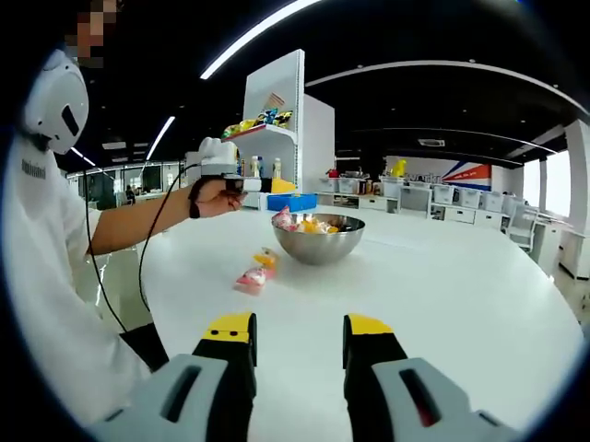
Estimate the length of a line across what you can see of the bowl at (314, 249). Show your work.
Physical size: about 15.7 cm
Edge pixels: (277, 239), (359, 239)
Size in the image = 359 - 277 = 82 px
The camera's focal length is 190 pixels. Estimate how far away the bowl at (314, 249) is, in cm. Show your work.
Distance = focal length * physical size / size in the image = 190 * 15.7 / 82 = 36.4 cm
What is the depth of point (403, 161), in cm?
217.7
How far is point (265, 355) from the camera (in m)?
0.169
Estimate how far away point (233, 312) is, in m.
0.239
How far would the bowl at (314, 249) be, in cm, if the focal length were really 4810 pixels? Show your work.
Distance = focal length * physical size / size in the image = 4810 * 15.7 / 82 = 920.9 cm
